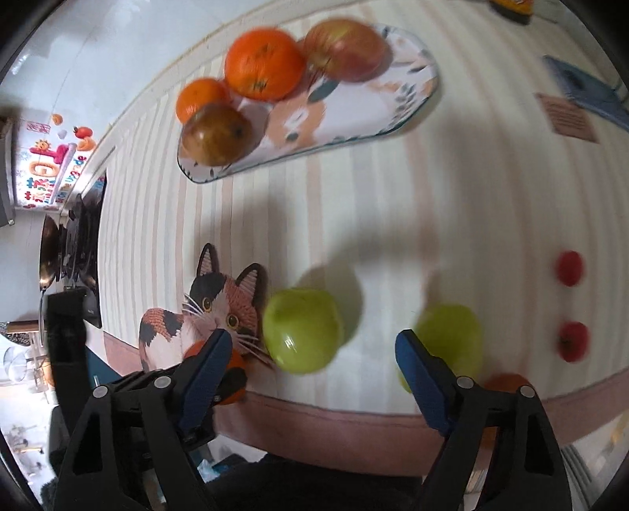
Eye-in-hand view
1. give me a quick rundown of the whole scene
A gripper with dark jaws and blue tips is over a table with a striped cover. Green apples, orange fruit and two small red round items sit on it, and a patterned tray at the back holds more fruit. There's a cat figure near the front edge and a kitchen-like area off to the left.
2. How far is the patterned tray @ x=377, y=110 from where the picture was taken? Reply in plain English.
About 16.1 cm from the camera.
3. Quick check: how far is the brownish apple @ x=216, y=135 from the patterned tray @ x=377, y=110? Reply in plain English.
Roughly 13.3 cm in a straight line.
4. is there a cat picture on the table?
Yes, there's a cat face and body near the lower left of the tabletop.
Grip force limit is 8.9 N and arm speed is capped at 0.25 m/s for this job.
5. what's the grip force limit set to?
The grip force limit is 8.9 N.
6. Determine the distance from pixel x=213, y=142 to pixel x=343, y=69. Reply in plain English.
Just about 12.3 cm.
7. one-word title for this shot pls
Fruit
